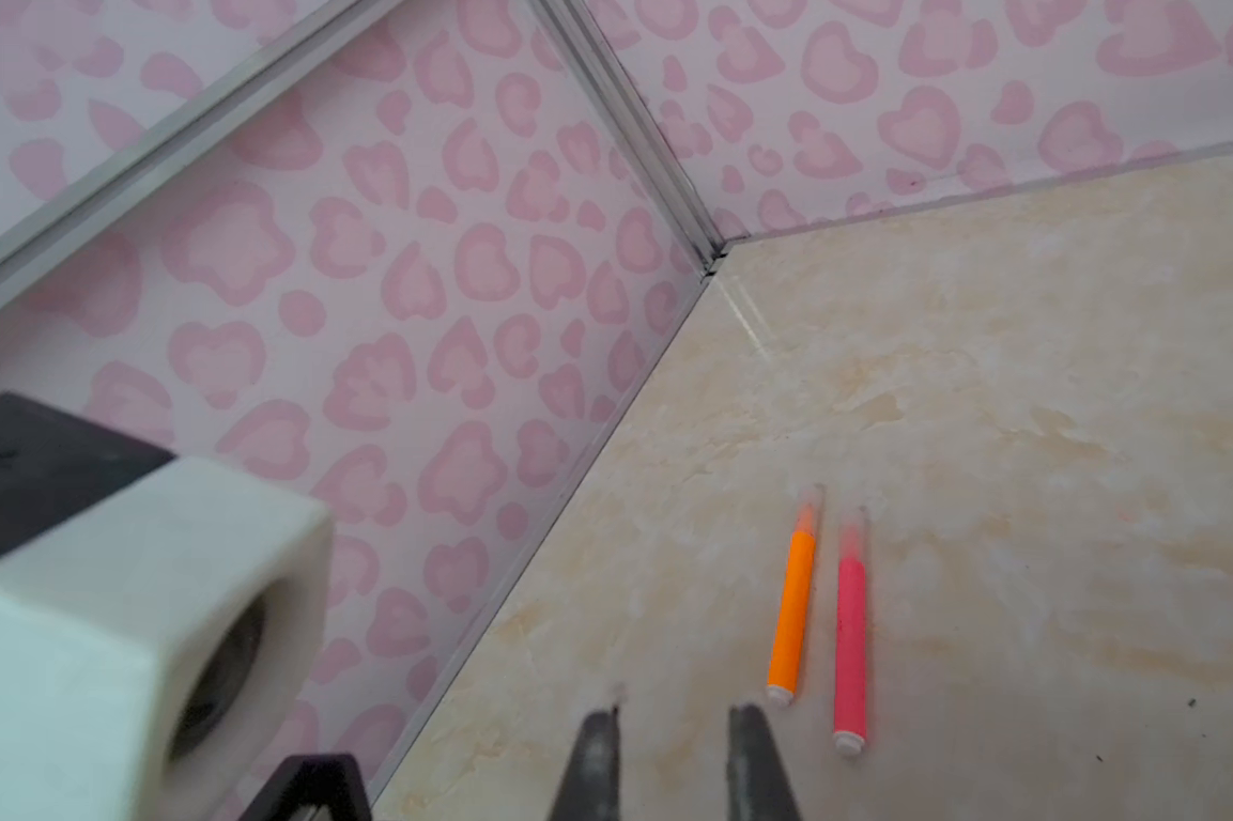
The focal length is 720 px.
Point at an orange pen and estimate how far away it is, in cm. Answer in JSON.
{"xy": [788, 645], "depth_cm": 40.3}
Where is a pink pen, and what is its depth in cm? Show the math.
Location: (852, 600)
Endpoints: (850, 514), (850, 755)
Apparent size = 755 - 514 = 241 px
Physical size ≈ 12.9 cm
Distance = focal length × physical size / apparent size = 720 × 12.9 / 241 = 38.5 cm
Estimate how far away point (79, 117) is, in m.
0.488
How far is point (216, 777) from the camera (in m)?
0.085
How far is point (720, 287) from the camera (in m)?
0.758
